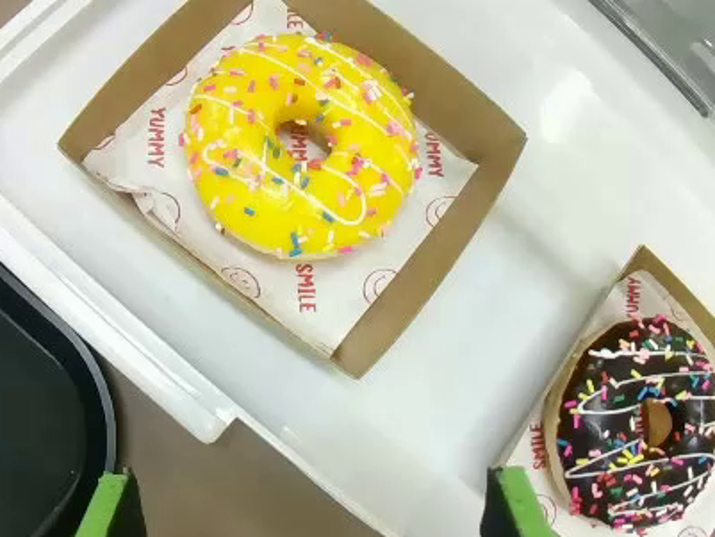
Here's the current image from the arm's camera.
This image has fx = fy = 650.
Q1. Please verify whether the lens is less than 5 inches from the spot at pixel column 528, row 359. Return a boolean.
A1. False

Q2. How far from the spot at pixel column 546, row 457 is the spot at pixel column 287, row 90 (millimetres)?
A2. The distance of the spot at pixel column 287, row 90 from the spot at pixel column 546, row 457 is about 180 millimetres.

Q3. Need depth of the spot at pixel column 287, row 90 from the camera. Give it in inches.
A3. From the lens, the spot at pixel column 287, row 90 is about 9.2 inches away.

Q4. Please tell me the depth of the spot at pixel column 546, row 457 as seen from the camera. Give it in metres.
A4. From the viewpoint of this photo, the spot at pixel column 546, row 457 is 0.254 metres away.

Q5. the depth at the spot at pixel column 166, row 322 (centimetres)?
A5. The camera sees the spot at pixel column 166, row 322 at a depth of 23.9 centimetres.

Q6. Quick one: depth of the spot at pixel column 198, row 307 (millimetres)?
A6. From the viewpoint of this photo, the spot at pixel column 198, row 307 is 244 millimetres away.

